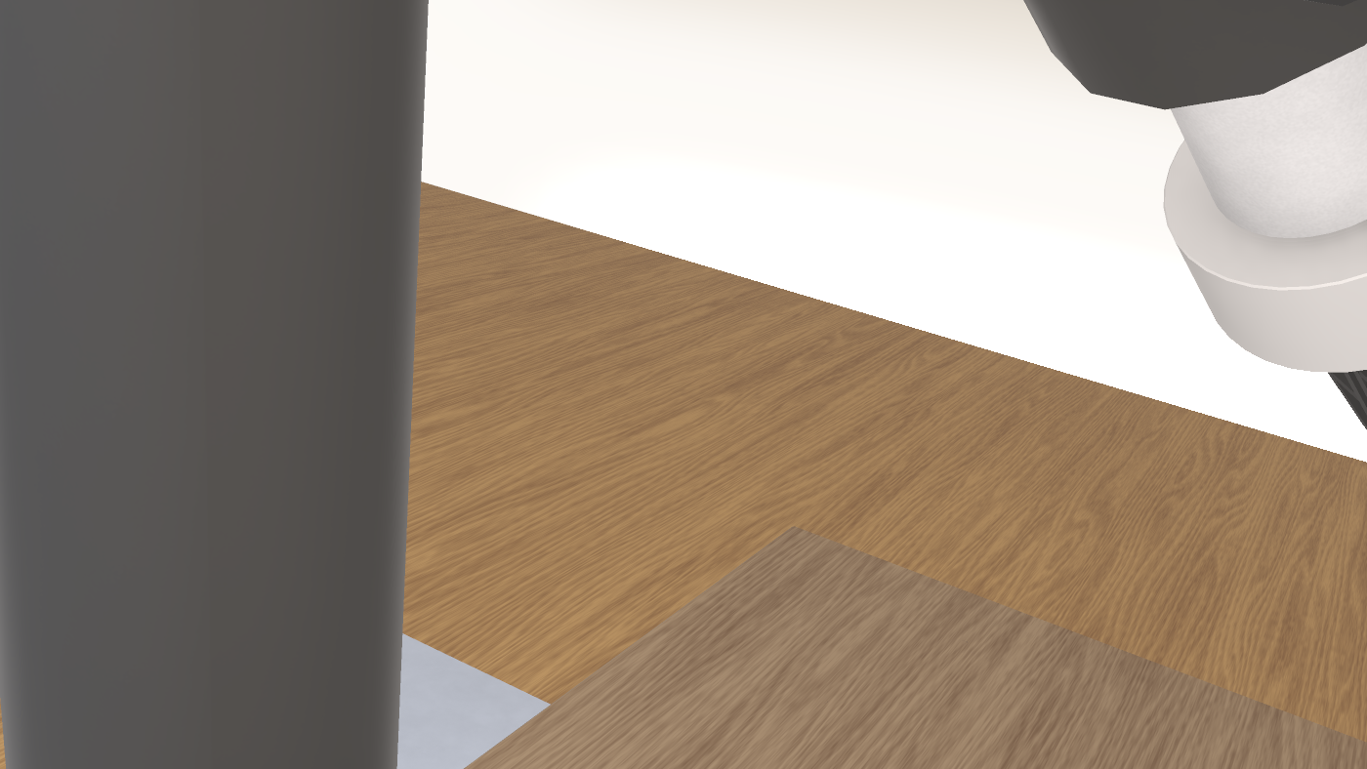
line length the surface at column 1318, row 253 to the surface at column 453, row 478	2.69 meters.
the surface at column 722, row 484/the surface at column 1318, row 253 closer to camera	The surface at column 1318, row 253.
the surface at column 1230, row 46 z distance from camera	0.24 meters.
the surface at column 925, row 453 compared to the surface at column 453, row 478, nearer	The surface at column 453, row 478.
farther from viewpoint the surface at column 255, row 227 vs the surface at column 1066, row 513	The surface at column 1066, row 513.
